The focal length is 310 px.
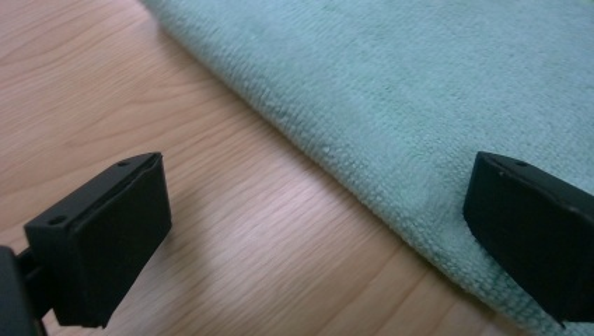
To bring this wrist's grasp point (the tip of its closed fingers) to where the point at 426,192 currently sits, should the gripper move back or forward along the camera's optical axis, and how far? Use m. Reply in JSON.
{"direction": "back", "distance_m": 0.021}

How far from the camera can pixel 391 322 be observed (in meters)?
0.09

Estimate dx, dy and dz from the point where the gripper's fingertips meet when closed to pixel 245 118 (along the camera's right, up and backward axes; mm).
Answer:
(-24, 14, -6)

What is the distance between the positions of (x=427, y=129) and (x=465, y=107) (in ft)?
0.06

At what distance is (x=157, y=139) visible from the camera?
0.364ft

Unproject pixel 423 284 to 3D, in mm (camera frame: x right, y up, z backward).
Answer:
(37, -34, -89)

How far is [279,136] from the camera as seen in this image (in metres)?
0.11

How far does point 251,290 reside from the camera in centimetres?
9.0

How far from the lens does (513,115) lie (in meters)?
0.10

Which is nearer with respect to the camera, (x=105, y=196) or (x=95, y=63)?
(x=105, y=196)

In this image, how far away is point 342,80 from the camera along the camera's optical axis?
0.10 meters

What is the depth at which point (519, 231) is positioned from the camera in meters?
0.07

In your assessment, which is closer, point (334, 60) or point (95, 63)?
point (334, 60)

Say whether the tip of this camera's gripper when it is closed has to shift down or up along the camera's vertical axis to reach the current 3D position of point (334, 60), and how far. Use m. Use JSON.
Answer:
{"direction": "up", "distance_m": 0.031}

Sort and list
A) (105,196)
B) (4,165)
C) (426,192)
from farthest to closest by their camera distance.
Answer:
(4,165) → (426,192) → (105,196)

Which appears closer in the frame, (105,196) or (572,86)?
(105,196)

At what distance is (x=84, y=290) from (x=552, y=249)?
92mm

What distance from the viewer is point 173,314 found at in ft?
0.29

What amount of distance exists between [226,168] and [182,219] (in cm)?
2.2

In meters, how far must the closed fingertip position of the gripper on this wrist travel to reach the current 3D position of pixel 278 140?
0.01

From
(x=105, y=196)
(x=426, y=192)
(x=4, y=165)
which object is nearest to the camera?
(x=105, y=196)

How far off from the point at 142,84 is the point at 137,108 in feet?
0.04

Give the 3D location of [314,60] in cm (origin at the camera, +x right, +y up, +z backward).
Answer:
(0.6, 3.5, -9.9)

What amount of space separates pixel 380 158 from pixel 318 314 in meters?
0.05

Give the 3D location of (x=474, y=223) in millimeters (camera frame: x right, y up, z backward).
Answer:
(48, -15, -82)

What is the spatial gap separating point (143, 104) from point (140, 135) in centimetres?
1.4

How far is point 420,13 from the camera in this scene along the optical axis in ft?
0.39
